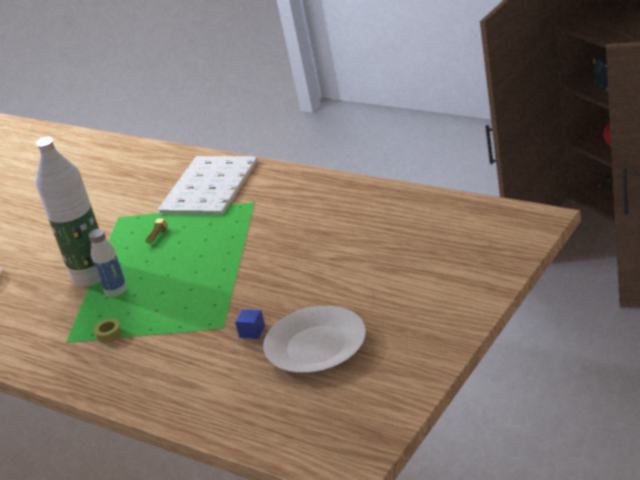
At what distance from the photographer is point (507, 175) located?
10.064ft

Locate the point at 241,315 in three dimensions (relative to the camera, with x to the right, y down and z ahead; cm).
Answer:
(-14.1, 13.6, 209.1)

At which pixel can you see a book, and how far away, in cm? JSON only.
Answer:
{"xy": [208, 185], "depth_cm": 255.7}

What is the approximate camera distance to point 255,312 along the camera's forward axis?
2.090 metres

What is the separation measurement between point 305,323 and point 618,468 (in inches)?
34.67

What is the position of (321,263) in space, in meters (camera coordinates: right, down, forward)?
(0.003, 0.046, 2.249)

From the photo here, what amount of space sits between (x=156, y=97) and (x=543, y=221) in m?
2.607

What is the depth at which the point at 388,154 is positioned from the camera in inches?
151.42

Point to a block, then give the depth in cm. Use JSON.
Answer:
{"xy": [250, 324], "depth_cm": 207.0}

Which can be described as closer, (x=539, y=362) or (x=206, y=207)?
(x=206, y=207)

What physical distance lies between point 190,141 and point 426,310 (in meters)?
2.269

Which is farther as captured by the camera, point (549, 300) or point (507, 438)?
point (549, 300)

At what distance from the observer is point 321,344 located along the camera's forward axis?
2035 mm

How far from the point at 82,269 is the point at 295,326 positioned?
0.495 meters

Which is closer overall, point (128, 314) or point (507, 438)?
point (128, 314)

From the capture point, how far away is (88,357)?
7.004 ft

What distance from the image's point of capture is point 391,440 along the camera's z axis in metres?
1.811

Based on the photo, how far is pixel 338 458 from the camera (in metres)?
1.799

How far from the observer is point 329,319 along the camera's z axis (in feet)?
6.826
